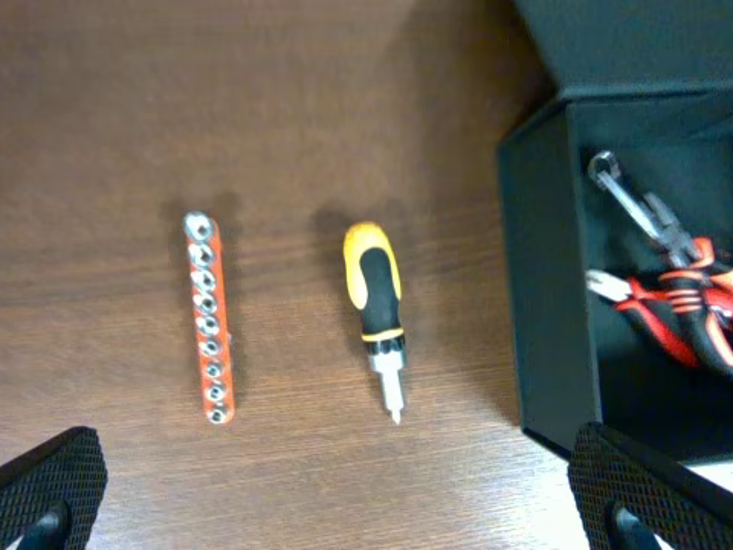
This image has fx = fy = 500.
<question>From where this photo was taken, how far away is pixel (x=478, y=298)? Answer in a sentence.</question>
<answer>The distance between the lens and pixel (x=478, y=298) is 12.4 inches.</answer>
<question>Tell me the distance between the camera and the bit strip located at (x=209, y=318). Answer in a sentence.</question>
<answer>The camera's distance to the bit strip located at (x=209, y=318) comes out to 11.0 inches.</answer>
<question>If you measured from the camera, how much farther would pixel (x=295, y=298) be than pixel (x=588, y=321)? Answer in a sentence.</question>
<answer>Pixel (x=295, y=298) sits deeper in the scene than pixel (x=588, y=321), by 2.4 inches.</answer>
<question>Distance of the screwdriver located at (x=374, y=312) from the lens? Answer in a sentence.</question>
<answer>The distance from the camera to the screwdriver located at (x=374, y=312) is 11.0 inches.</answer>
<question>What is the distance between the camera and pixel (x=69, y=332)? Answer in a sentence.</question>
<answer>From the lens, pixel (x=69, y=332) is about 11.2 inches away.</answer>
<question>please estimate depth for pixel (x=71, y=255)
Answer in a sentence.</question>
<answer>The distance between the lens and pixel (x=71, y=255) is 11.3 inches.</answer>
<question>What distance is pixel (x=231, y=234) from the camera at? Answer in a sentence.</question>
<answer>The camera is separated from pixel (x=231, y=234) by 11.8 inches.</answer>
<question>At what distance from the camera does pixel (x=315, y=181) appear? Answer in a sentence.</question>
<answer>Pixel (x=315, y=181) appears at a camera distance of 12.1 inches.</answer>
